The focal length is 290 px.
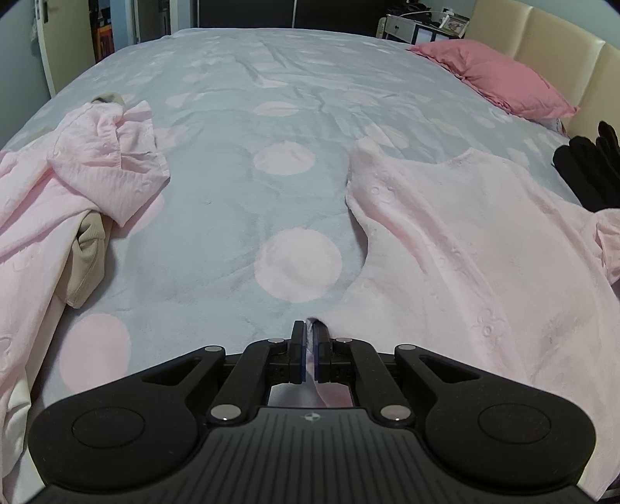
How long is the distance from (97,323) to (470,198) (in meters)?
0.414

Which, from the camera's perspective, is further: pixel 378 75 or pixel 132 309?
pixel 378 75

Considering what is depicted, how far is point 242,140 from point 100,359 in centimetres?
28.6

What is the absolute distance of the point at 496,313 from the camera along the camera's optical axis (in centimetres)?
17.8

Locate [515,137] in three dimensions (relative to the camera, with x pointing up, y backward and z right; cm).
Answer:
(29.2, -52.8, 48.7)

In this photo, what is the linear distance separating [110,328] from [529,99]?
1.142 m

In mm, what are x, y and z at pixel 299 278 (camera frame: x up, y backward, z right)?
(-16, -219, -11)

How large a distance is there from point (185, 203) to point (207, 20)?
6.748 ft

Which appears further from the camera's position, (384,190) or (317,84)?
(317,84)

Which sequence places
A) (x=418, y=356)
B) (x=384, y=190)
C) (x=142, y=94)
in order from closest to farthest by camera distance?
(x=418, y=356), (x=384, y=190), (x=142, y=94)

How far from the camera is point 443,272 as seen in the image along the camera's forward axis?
18.9 cm

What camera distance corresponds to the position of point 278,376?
0.092m

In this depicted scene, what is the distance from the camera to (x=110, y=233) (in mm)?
211

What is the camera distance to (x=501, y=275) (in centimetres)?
25.2

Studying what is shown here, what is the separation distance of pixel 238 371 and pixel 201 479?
0.130 feet

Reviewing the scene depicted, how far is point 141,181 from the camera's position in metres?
0.231

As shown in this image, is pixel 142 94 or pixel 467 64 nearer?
pixel 142 94

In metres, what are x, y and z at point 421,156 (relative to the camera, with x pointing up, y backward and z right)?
(0.143, -0.368, 0.149)

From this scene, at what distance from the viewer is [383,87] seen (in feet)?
1.782

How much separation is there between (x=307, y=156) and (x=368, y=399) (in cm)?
29.7

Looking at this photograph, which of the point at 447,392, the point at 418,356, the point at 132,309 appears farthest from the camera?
the point at 132,309

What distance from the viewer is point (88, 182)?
0.176 m

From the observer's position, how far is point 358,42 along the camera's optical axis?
91.6cm
